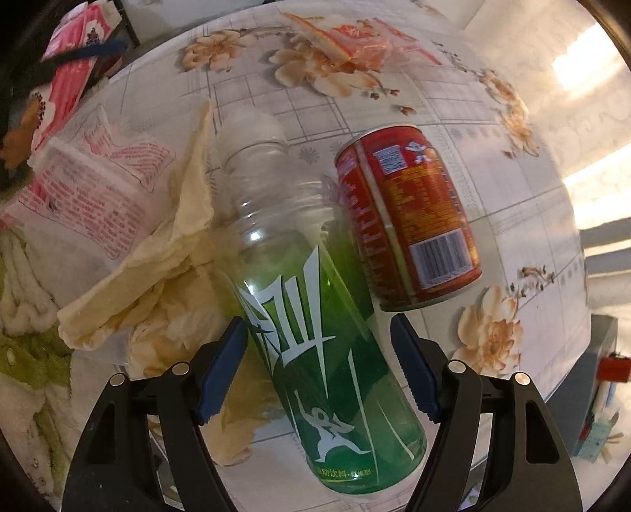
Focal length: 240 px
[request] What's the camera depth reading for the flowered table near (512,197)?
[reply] 0.173 m.
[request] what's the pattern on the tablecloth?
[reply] flowers over grid-like lines
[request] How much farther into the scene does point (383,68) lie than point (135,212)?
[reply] 0.041 m.
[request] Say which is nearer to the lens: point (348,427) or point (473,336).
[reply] Point (348,427).
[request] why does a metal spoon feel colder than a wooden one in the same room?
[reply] Metal conducts heat away from your hand faster than wood does.
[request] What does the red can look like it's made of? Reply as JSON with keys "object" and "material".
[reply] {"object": "red can", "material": "metal"}
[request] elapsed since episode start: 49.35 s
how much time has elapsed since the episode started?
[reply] 49.35 s have elapsed since the episode started.
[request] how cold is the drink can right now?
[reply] can't tell from a photo
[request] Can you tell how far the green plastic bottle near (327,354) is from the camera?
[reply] 0.086 m.
